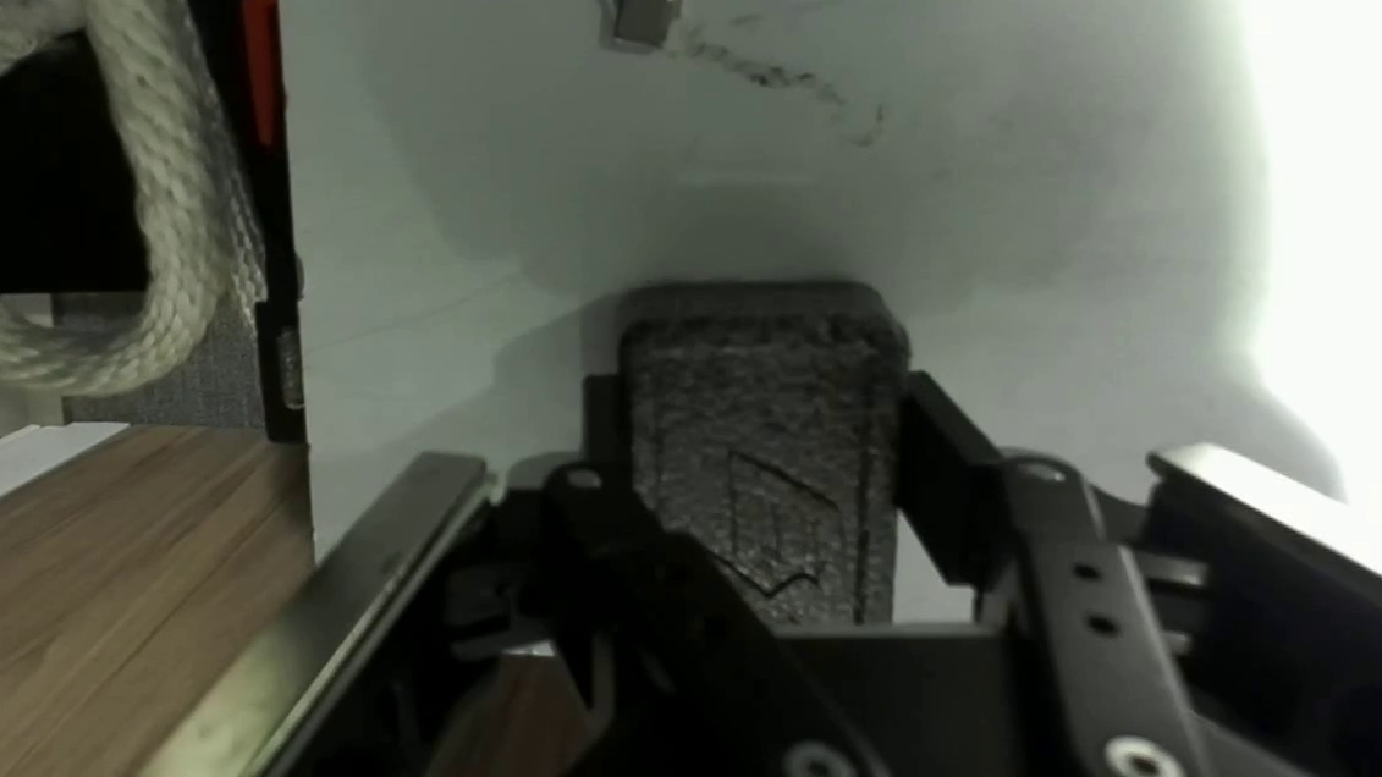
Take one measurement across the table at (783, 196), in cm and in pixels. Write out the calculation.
Actual span ≈ 18.7 cm
Edge pixels: (295, 223), (1267, 170)
Span in the image = √((1267 - 295)² + (223 - 170)²) = 973 px
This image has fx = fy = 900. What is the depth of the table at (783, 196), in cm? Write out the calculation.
Distance from the camera = focal length · actual span / span in the image = 900 · 18.7 / 973 = 17.3 cm
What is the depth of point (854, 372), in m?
0.16
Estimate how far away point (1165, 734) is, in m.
0.07
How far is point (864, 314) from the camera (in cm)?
15.9
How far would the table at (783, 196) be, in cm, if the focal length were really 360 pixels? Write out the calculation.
Distance from the camera = focal length · actual span / span in the image = 360 · 18.7 / 973 = 6.9 cm
